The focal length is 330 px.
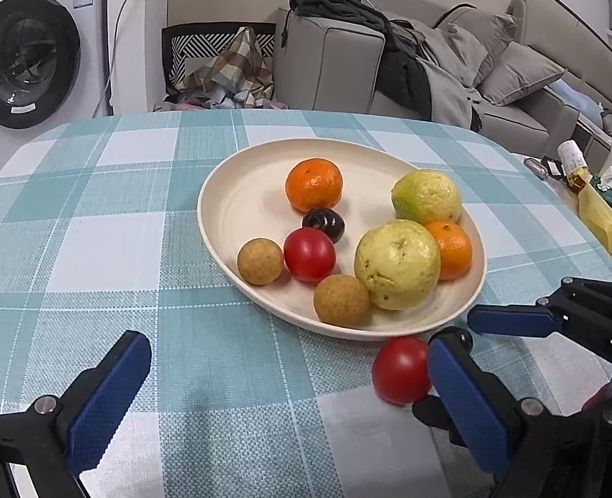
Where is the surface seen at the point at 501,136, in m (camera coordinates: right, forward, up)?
(0.787, 1.103, 0.438)

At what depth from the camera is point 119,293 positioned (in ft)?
0.554

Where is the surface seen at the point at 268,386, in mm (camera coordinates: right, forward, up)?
(-17, 148, -65)

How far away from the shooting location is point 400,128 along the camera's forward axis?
416mm

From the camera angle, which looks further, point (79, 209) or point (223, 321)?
point (79, 209)

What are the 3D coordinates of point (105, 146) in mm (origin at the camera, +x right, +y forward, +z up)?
(-204, 282, 104)

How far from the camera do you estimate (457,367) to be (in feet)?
0.297

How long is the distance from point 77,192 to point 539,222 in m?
0.463

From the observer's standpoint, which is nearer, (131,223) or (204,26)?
(131,223)

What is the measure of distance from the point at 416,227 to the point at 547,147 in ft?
5.203

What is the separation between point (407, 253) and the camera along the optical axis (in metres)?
0.158

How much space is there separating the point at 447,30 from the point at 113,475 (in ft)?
5.075

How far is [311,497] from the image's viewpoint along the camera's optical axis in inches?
4.38

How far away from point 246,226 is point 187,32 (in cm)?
143.2

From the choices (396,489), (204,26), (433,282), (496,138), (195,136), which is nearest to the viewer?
(396,489)

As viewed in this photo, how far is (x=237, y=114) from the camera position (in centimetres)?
36.7

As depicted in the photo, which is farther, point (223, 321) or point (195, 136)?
point (195, 136)

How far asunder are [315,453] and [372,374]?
0.046m

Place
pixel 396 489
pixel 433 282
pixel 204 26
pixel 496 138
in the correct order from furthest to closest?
pixel 204 26, pixel 496 138, pixel 433 282, pixel 396 489

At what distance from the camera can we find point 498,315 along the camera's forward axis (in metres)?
0.172

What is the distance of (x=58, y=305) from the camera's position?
15.2cm

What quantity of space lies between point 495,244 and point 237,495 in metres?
0.269

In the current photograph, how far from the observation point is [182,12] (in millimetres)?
1150
